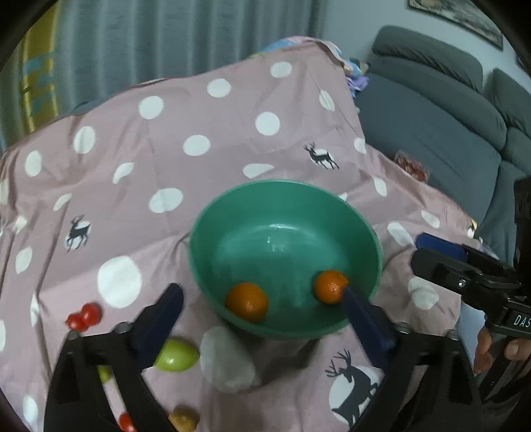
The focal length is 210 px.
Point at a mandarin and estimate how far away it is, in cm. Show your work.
Location: (246, 300)
Endpoints: (228, 292), (267, 309)
Apparent size = sqrt((267 - 228)^2 + (309 - 292)^2) = 43 px
True size: about 4.3 cm
Depth = focal length * true size / apparent size = 210 * 4.3 / 43 = 21.0 cm
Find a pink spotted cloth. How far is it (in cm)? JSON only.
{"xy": [113, 185], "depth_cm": 37.2}
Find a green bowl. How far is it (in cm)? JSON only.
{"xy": [271, 234], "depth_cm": 30.1}
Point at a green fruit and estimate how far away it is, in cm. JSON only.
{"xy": [178, 356], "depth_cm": 15.5}
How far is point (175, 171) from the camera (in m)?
0.410
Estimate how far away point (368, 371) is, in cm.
16.8
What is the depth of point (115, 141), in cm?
38.8
